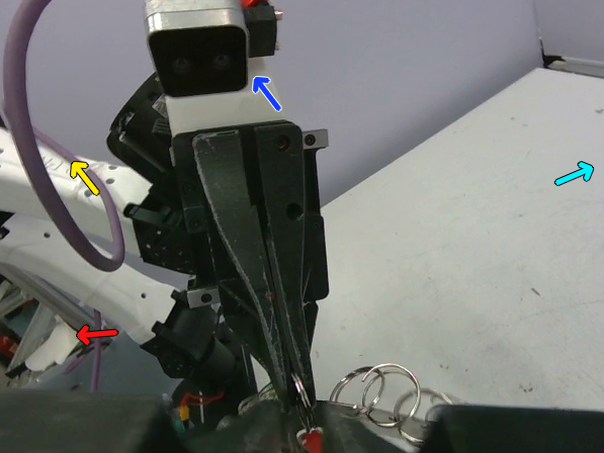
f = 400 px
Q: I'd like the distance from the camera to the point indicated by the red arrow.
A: roughly 74.1 centimetres
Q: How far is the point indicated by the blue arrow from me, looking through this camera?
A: roughly 19.4 centimetres
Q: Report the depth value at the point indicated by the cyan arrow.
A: roughly 48.8 centimetres
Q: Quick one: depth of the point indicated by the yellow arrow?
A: roughly 34.1 centimetres
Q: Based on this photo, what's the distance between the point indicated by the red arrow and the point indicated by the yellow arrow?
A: roughly 52.6 centimetres
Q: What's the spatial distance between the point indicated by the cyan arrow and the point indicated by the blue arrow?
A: roughly 48.1 centimetres
